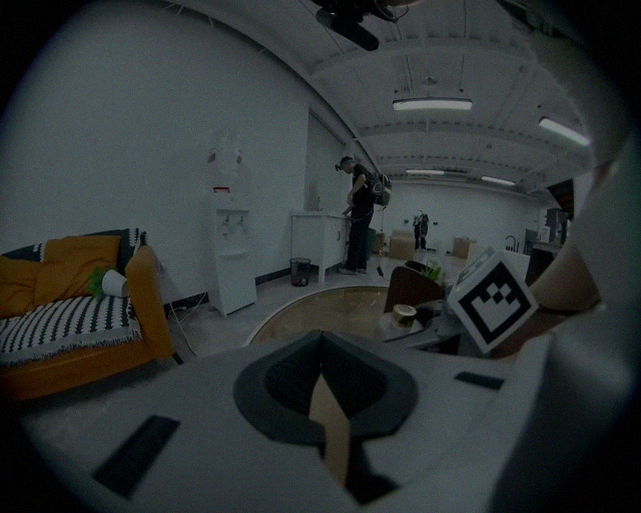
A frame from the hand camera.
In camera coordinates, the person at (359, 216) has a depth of 1.88 m.
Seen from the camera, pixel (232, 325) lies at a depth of 0.94 m.
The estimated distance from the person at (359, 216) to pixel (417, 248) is 4.28 m.
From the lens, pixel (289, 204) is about 1.84 m away.
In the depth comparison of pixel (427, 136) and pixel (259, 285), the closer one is pixel (259, 285).
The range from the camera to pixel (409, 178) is 4.75 m.
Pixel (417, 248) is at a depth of 4.90 m.
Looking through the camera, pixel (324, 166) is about 2.57 m away.
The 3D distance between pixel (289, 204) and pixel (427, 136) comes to 3.80 m.
